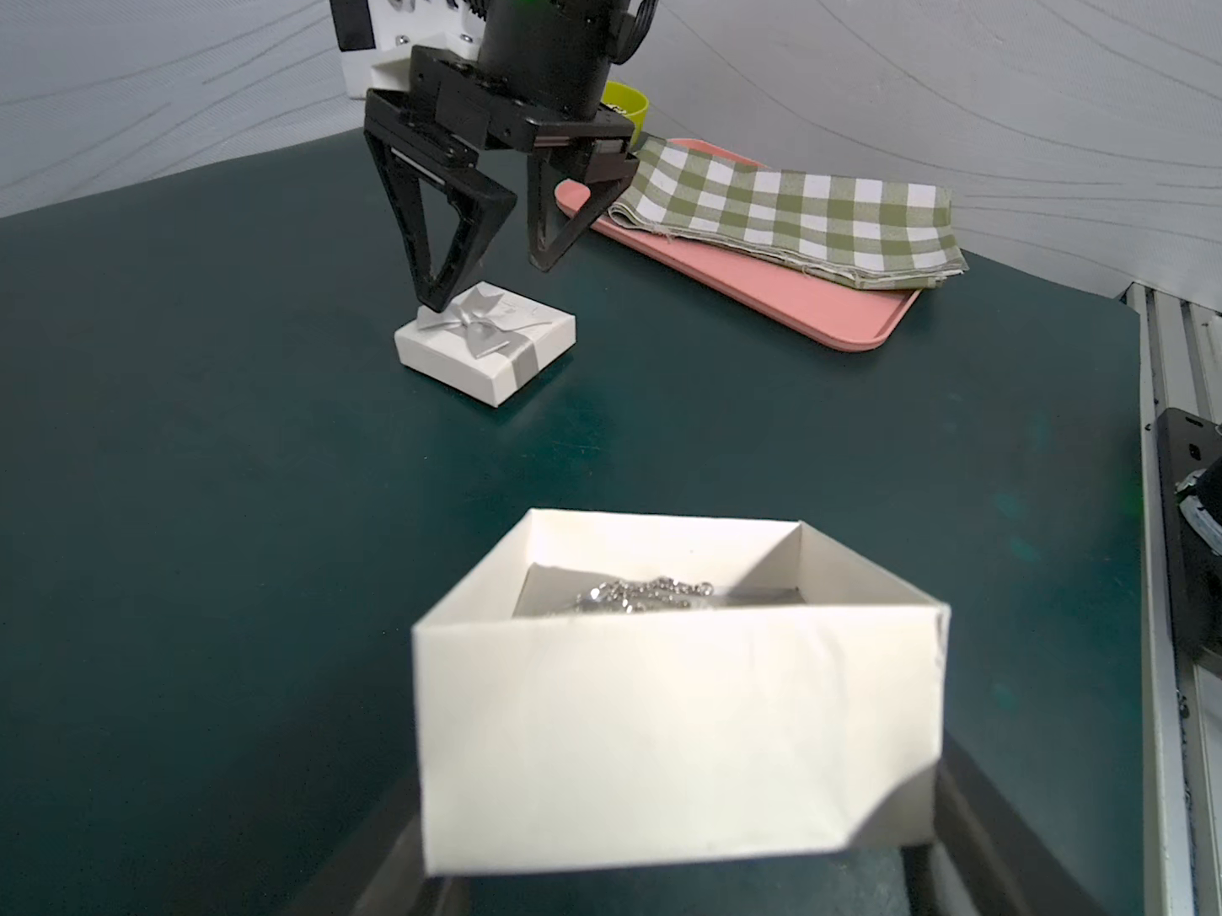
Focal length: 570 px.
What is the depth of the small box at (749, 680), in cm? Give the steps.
Actual size ≈ 6.4 cm
Edge pixels: (416, 696), (943, 671)
Size in pixels = √((943 - 416)² + (696 - 671)²) = 528 px
Depth = focal length · actual size / size in pixels = 570 · 6.4 / 528 = 6.9 cm
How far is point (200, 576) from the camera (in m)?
0.231
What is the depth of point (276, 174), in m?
0.472
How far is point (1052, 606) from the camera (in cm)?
27.5
